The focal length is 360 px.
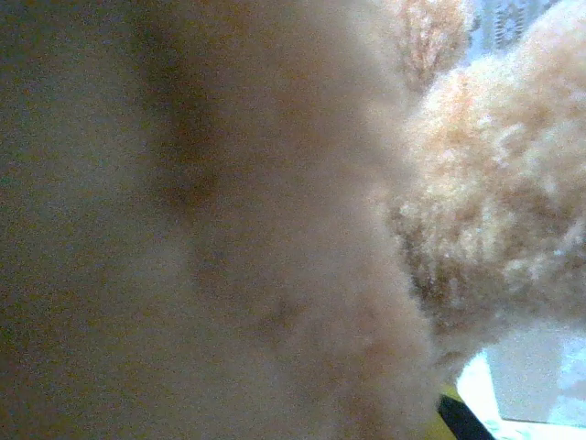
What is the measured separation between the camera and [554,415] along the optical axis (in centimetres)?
36.6

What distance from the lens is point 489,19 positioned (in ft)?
1.585

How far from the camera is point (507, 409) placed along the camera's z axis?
0.382 m

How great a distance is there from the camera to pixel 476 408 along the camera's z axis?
391 millimetres

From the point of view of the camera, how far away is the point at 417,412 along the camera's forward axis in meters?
0.058
